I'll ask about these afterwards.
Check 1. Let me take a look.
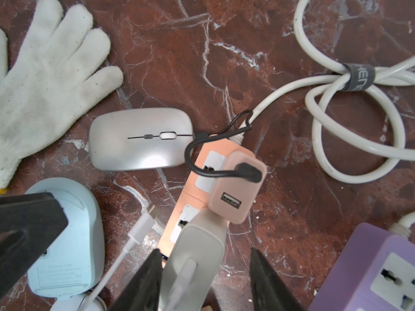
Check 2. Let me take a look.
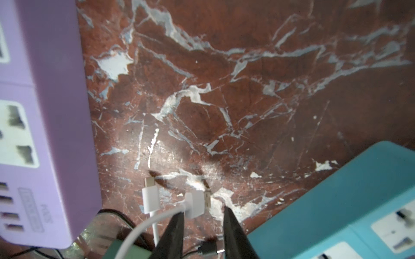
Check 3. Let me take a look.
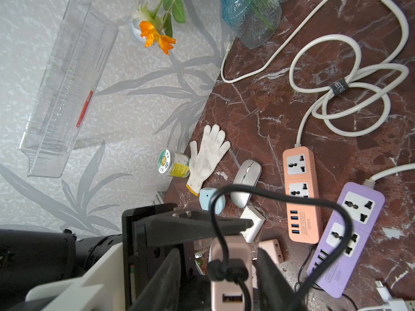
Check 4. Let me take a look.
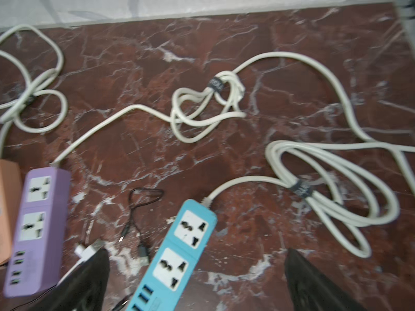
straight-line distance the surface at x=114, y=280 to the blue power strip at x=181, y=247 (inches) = 4.4
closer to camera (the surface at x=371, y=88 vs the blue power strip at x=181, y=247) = blue power strip at x=181, y=247
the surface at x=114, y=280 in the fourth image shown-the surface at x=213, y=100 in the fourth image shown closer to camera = surface at x=114, y=280 in the fourth image shown
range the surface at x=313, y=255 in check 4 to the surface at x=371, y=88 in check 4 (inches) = 10.7
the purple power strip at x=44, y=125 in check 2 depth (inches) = 2.8
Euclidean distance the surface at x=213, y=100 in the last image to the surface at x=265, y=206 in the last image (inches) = 7.3
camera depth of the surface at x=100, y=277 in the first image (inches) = 7.0
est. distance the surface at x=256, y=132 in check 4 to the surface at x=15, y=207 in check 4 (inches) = 16.0
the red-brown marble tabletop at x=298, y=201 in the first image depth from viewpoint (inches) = 7.0
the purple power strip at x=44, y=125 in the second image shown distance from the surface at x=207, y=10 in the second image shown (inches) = 4.0
